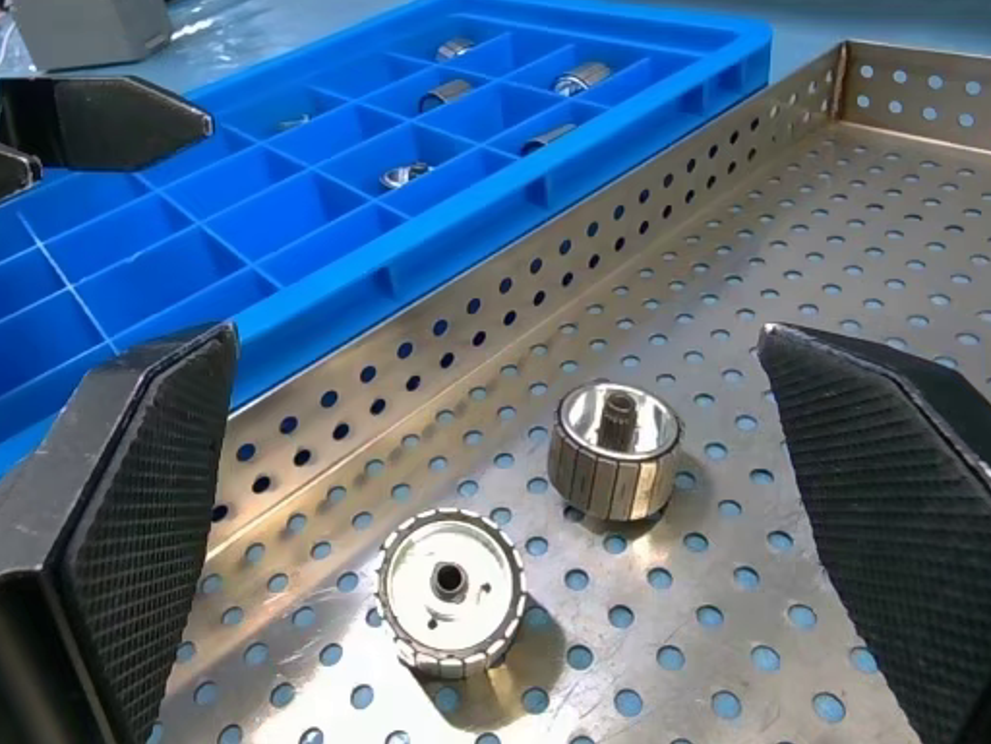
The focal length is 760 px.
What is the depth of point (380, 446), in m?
0.246
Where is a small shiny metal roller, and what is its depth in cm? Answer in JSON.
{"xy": [581, 78], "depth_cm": 37.6}
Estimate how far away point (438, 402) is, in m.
0.257
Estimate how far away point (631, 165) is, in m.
0.293
